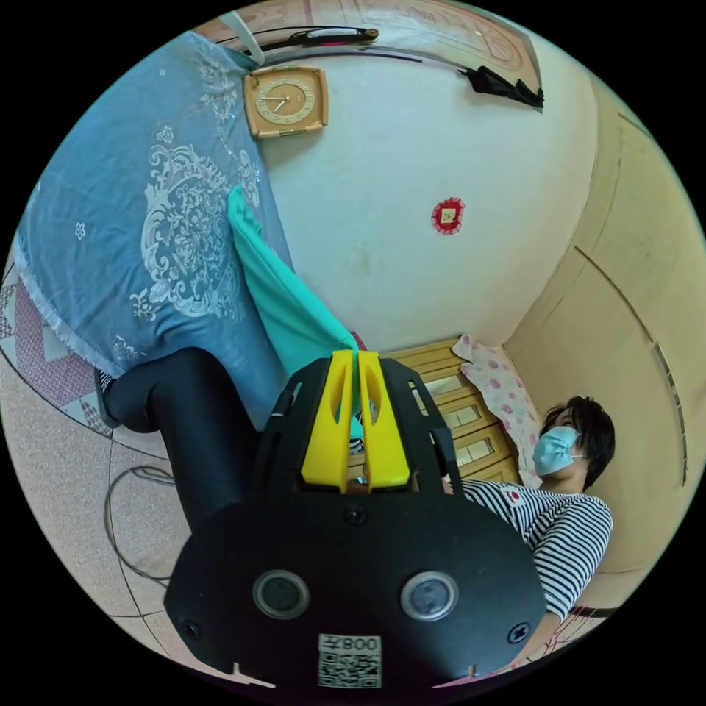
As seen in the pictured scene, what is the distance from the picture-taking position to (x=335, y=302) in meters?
1.645

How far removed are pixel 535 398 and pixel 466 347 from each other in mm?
1580

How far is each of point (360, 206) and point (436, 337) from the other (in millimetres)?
1757

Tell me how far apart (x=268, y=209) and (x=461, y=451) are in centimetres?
234.9

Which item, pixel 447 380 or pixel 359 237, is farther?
pixel 447 380

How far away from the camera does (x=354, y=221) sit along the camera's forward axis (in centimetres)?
111.6

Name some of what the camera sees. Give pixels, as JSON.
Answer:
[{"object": "green long-sleeve", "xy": [283, 305]}, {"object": "blue bedspread", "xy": [132, 220]}]

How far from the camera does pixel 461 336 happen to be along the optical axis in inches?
92.02

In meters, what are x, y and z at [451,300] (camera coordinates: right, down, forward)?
(0.952, -0.565, 1.871)

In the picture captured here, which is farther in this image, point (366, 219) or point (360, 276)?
point (360, 276)

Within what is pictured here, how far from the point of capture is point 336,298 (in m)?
1.604

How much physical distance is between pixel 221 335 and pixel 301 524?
0.403 metres

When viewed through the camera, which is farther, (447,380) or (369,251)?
(447,380)

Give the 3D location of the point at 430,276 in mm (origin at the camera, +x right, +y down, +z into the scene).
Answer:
(634, -676, 1591)

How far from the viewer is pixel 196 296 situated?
283 mm

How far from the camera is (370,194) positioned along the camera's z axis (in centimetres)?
98.3

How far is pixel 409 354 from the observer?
2306 millimetres

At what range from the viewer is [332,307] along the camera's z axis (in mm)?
1671
